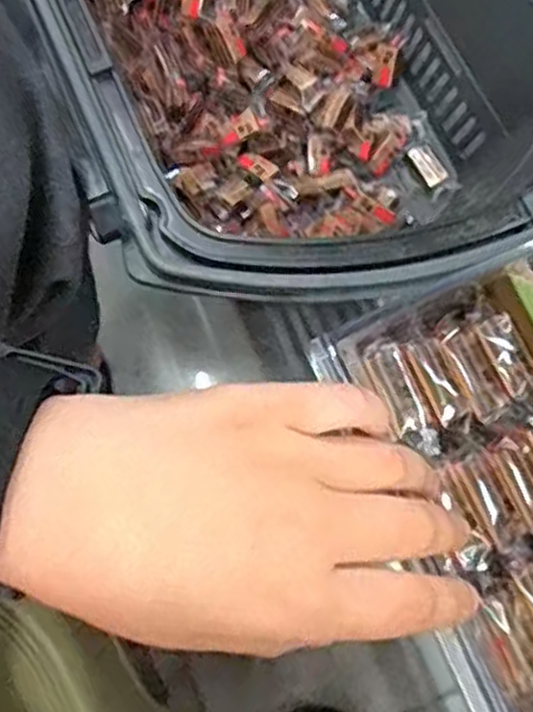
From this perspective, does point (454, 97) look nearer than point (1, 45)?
No

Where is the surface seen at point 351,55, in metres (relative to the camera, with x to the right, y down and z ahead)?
(0.083, -0.289, 0.682)

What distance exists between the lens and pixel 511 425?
360mm

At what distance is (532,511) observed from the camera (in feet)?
1.193

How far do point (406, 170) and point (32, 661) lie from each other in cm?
50.3

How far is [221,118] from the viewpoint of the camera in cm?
68.5

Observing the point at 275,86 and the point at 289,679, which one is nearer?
the point at 275,86

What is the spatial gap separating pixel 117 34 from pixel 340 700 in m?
0.621

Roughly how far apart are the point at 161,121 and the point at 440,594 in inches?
18.28

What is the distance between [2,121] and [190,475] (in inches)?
5.97

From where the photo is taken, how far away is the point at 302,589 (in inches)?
8.53

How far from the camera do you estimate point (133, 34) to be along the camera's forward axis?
2.016 feet

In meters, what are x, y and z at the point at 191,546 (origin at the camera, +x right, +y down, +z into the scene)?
(-0.020, 0.047, 0.207)

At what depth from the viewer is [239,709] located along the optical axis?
74.1 cm

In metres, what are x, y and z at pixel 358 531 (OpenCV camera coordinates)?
(0.025, 0.048, 0.230)

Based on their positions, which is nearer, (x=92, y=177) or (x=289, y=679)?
(x=92, y=177)

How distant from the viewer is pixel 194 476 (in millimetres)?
211

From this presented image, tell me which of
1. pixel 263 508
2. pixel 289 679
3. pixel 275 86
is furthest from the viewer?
pixel 289 679

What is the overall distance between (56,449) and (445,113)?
1.920 ft

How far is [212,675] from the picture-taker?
0.756 meters

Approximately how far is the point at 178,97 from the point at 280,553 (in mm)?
485

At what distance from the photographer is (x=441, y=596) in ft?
0.787

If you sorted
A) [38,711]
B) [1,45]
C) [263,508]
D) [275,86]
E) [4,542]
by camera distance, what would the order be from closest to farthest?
[4,542] → [263,508] → [1,45] → [38,711] → [275,86]
